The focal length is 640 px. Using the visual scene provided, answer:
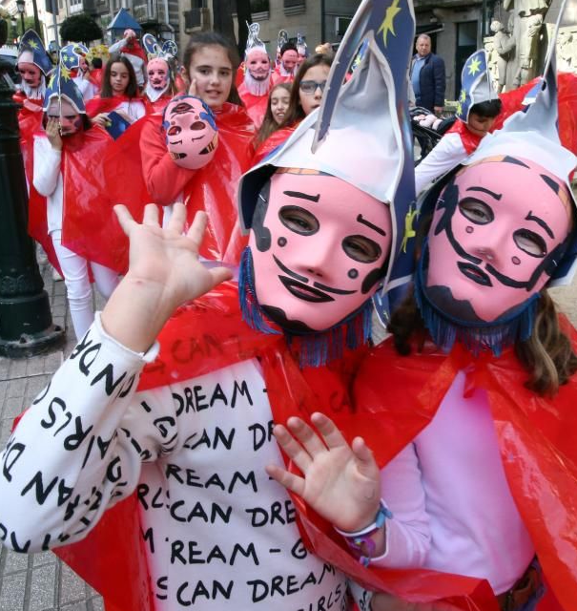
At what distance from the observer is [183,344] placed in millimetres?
1164

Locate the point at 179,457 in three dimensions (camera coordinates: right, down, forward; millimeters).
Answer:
(-199, 278, 1183)

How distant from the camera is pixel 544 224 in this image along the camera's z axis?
1247 mm

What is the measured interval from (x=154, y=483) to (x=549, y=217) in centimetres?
93

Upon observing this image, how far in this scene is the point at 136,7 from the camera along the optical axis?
39.8 m

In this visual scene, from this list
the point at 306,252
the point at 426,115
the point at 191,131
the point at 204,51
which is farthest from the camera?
the point at 426,115

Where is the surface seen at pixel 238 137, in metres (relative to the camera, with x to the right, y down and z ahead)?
(-0.25, -0.85, 3.26)

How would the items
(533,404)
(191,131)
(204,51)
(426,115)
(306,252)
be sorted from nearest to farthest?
(306,252) → (533,404) → (191,131) → (204,51) → (426,115)

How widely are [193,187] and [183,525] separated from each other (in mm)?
2052

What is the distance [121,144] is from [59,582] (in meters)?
2.29

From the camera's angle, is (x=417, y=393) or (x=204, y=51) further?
(x=204, y=51)

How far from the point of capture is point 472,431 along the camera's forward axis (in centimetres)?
136

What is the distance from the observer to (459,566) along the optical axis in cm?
133

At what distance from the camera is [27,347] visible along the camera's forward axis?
440 cm

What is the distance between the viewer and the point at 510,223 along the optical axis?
1.24 m

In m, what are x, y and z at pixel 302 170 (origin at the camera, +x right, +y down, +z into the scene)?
(0.03, -0.24, 1.15)

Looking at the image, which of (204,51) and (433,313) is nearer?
(433,313)

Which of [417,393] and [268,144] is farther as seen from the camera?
[268,144]

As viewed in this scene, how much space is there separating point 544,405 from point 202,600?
0.81 metres

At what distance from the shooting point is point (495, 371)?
1.35 m

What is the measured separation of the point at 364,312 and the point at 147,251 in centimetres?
48

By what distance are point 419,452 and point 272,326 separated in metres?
0.43

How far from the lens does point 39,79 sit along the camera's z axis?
610 cm
